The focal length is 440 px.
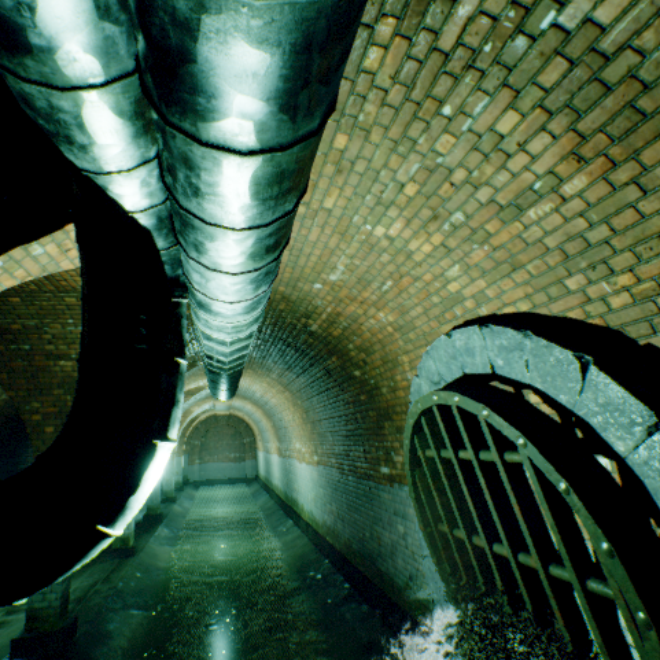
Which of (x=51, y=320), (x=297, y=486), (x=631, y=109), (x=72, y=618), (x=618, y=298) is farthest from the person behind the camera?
(x=297, y=486)

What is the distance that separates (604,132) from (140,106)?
2.00m

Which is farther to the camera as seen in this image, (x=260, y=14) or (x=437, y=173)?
(x=437, y=173)

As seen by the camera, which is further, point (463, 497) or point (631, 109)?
point (463, 497)

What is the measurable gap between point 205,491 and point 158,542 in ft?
48.5

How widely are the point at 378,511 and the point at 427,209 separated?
5.43 m

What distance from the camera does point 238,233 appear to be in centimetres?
180

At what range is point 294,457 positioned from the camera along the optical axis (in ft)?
48.0

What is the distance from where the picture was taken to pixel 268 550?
11912 millimetres

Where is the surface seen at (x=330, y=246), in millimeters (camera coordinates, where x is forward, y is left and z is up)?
(4052, 15, 780)

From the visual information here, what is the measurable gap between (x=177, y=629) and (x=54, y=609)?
2.17m

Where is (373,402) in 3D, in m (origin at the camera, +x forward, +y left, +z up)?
(6.59, -0.62, -1.06)

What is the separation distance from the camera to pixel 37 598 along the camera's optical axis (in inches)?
226

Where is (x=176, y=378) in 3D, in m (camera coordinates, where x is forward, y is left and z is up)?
(2.57, 0.93, -0.28)

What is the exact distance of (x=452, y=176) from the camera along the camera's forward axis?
2.71 m

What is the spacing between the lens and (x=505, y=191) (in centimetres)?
259

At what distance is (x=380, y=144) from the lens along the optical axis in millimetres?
2686

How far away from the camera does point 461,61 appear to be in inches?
80.7

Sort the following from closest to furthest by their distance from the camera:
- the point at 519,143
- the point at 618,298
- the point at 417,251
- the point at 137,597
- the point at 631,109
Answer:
1. the point at 631,109
2. the point at 519,143
3. the point at 618,298
4. the point at 417,251
5. the point at 137,597

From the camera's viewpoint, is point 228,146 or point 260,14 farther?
point 228,146

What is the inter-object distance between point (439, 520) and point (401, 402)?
62.4 inches

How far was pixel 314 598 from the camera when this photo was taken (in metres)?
8.13

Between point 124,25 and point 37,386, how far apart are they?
605cm
